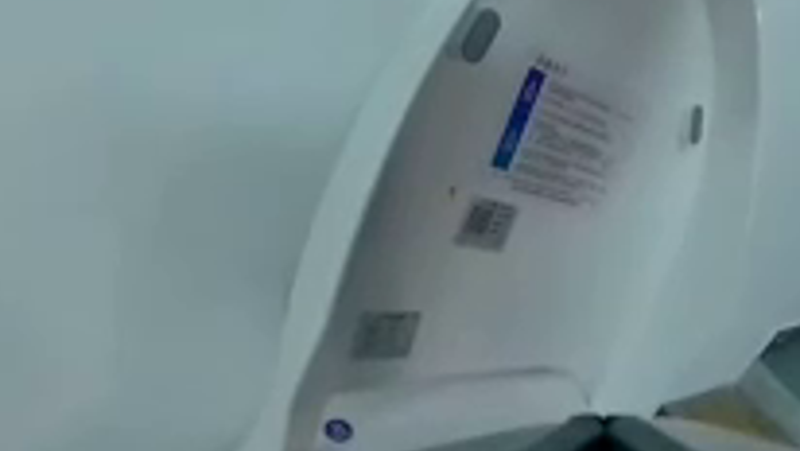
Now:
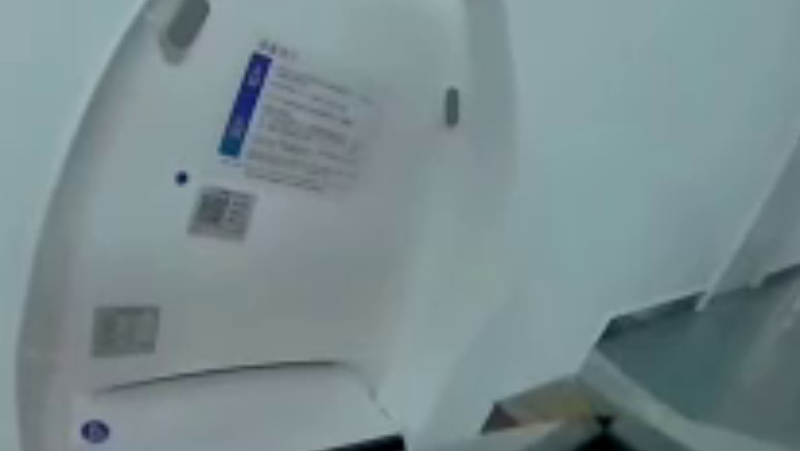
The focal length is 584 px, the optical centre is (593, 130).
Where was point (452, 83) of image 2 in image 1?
[698, 100]
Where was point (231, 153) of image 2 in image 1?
[501, 166]
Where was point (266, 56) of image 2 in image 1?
[541, 71]
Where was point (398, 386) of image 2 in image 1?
[611, 394]
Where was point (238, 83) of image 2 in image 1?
[515, 97]
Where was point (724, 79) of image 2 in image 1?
out of view
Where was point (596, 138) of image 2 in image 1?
[796, 152]
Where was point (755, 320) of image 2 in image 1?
out of view
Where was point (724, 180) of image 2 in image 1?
out of view
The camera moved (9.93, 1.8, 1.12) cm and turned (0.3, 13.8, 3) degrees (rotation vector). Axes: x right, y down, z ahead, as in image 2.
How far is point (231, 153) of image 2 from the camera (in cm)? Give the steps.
Same point in image 1: (501, 166)
Lens distortion: too large to triangulate
Depth by eye ~ 39.1 cm
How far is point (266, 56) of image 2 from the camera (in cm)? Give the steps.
Same point in image 1: (541, 71)
Lens distortion: too large to triangulate
Depth by eye ~ 39.3 cm
